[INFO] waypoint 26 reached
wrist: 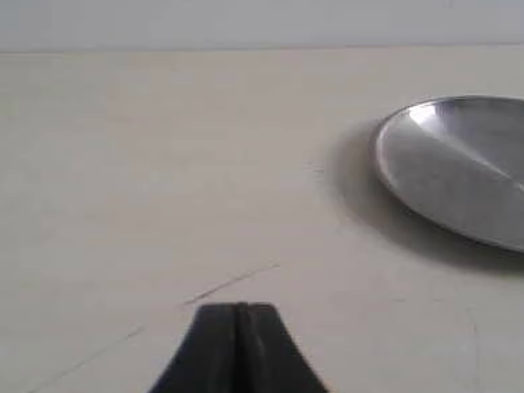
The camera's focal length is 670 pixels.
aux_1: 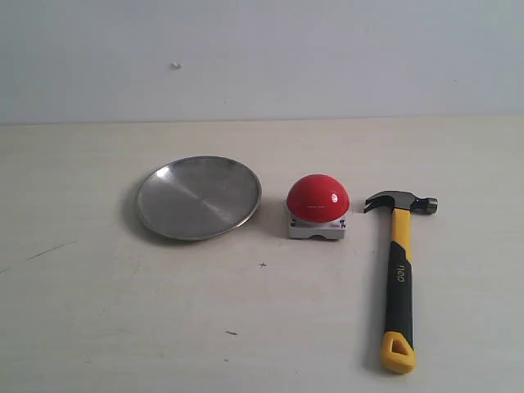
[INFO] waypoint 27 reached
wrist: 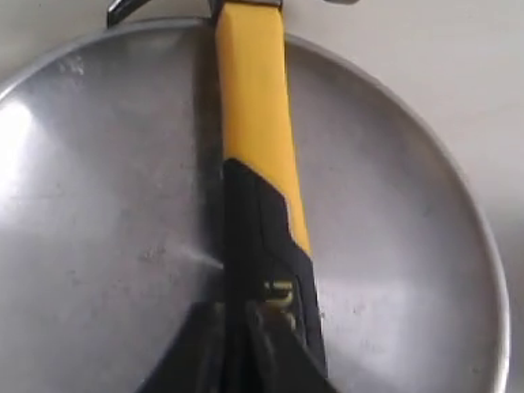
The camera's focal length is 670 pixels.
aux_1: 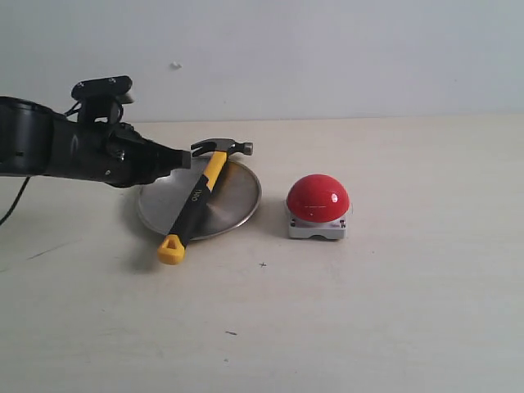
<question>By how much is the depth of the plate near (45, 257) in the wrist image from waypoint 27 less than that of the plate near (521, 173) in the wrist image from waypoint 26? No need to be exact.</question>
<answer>275 mm</answer>
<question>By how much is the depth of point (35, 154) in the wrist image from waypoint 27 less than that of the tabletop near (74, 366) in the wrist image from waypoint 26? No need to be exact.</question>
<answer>113 mm</answer>
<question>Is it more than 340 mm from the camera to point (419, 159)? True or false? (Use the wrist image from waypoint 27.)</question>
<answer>false</answer>
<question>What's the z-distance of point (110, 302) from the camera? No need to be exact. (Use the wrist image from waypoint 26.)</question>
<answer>374 mm</answer>
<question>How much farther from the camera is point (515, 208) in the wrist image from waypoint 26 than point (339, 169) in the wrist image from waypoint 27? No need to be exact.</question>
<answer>196 mm</answer>
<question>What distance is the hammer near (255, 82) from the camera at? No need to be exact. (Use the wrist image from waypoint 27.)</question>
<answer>227 mm</answer>
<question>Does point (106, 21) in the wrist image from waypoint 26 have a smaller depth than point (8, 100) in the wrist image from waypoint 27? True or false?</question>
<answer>false</answer>
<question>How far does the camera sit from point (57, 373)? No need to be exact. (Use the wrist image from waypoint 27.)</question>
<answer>204 mm</answer>
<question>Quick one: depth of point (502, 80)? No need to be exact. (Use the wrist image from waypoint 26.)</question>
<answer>622 mm</answer>
